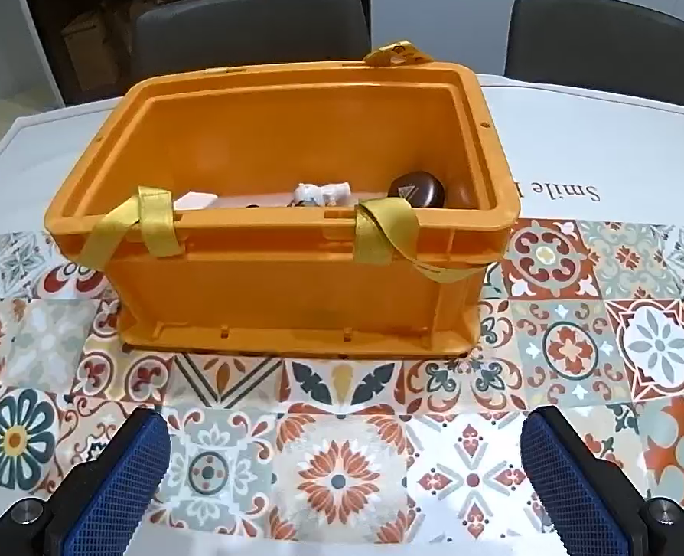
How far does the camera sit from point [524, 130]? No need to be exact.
21 inches
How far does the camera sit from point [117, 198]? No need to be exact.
13 inches
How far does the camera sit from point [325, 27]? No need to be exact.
26 inches
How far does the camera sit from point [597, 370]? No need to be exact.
13 inches
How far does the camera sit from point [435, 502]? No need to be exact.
11 inches
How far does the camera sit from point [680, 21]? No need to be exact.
22 inches
